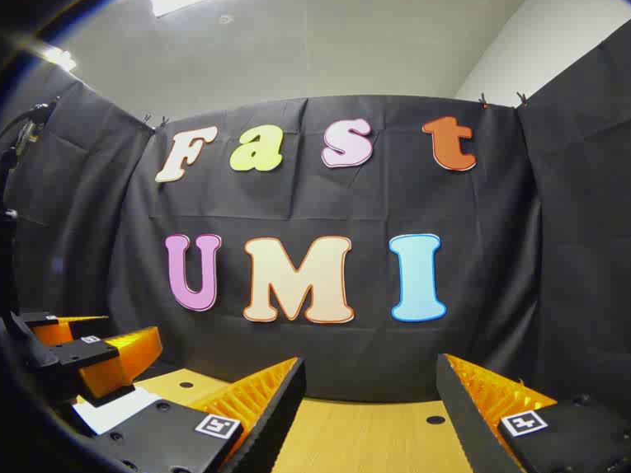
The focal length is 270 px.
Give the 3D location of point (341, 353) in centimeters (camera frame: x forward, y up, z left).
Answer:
(73.4, -40.8, -6.3)

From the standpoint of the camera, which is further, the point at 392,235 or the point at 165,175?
the point at 165,175

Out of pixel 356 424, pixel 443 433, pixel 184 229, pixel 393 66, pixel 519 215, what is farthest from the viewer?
pixel 393 66

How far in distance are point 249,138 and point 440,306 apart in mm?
1017

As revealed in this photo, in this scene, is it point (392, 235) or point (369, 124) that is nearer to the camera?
point (392, 235)

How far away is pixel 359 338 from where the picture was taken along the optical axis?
73.4cm

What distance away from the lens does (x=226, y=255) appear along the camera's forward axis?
2.872 ft

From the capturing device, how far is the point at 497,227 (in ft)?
2.358

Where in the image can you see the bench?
[373,449]

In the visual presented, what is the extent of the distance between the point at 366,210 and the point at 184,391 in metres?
1.000

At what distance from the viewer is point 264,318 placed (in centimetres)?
80.5

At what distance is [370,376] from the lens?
700mm

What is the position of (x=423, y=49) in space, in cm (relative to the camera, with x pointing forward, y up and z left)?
(142.0, 166.3, -71.2)

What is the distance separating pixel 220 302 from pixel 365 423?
0.638m

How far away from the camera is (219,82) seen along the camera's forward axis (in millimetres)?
1950

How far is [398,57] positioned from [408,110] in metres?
1.236

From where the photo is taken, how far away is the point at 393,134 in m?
0.898

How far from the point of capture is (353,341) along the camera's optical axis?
0.735 m
